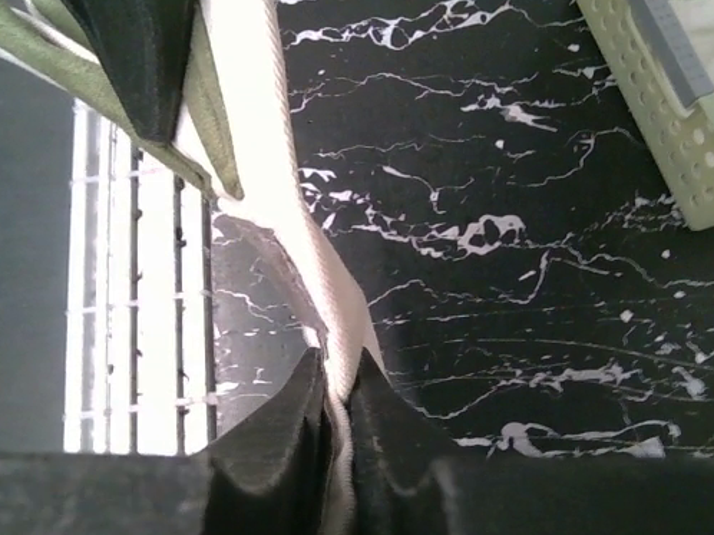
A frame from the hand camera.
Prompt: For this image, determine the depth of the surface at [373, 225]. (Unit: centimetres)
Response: Roughly 36.8 centimetres from the viewpoint.

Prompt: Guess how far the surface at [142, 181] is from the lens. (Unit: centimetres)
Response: It's roughly 38.2 centimetres from the lens.

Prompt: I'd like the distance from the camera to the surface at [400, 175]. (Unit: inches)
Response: Close to 14.8 inches.

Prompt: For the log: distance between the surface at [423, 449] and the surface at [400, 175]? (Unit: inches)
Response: Around 12.2 inches.

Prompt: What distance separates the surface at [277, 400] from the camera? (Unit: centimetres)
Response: It's about 10.2 centimetres away.

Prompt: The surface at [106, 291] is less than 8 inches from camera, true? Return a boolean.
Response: false

